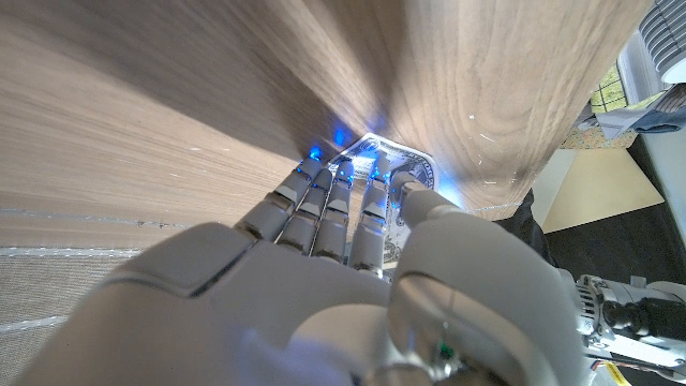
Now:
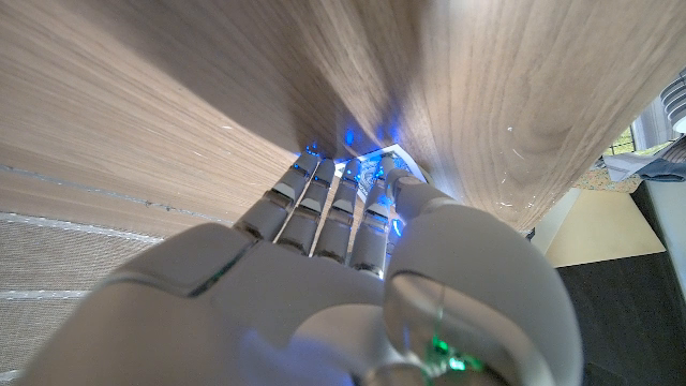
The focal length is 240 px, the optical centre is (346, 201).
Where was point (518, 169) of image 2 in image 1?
[491, 151]
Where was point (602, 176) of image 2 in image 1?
[598, 134]
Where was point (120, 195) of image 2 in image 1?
[111, 219]
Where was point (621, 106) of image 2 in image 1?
[574, 84]
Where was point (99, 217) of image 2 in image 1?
[97, 240]
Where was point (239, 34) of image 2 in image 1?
[181, 68]
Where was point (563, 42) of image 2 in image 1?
[499, 35]
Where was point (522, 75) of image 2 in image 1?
[469, 69]
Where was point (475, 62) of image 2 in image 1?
[418, 64]
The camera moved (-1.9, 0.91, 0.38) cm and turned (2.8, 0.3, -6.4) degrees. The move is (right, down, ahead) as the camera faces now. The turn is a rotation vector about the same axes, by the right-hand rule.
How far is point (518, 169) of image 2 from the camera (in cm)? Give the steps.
In image 1: (491, 151)
Lens distortion: small
Without the rotation = (491, 151) rotated by (-2.8, -0.3, 6.4) degrees = (492, 179)
Shift in x = 492 - 518 = -26 px
Pixels from centre = 492 - 346 = 146 px
Depth = (focal length * move right - pixels from centre * move ahead) / shift = (240 * (-1.9) - 146 * 0.38) / (-26) = (-456 - 55.48) / (-26) = -511.48 / (-26) = 19.7 cm
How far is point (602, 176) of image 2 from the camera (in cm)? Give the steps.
In image 1: (598, 134)
Lens distortion: small
Without the rotation = (598, 134) rotated by (-2.8, -0.3, 6.4) degrees = (598, 175)
Shift in x = 598 - 602 = -4 px, too small to triangulate
Depth ≈ 126.7 cm
